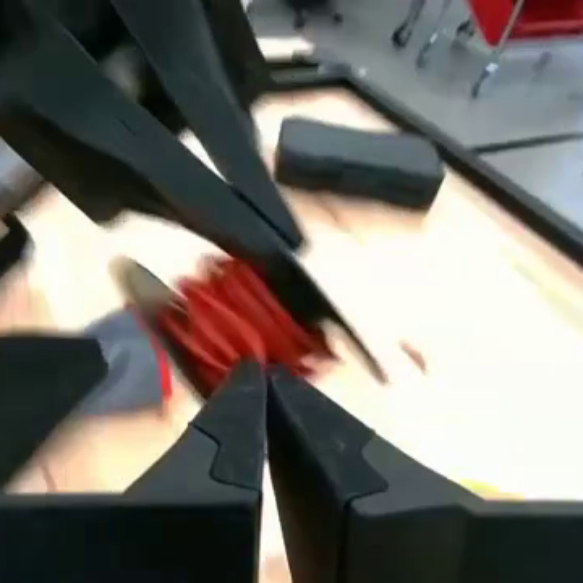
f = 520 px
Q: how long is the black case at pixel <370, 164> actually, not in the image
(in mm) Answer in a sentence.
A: Physically, the black case at pixel <370, 164> is about 157 mm in length.
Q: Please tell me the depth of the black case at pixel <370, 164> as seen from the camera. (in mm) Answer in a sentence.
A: From the lens, the black case at pixel <370, 164> is about 490 mm away.
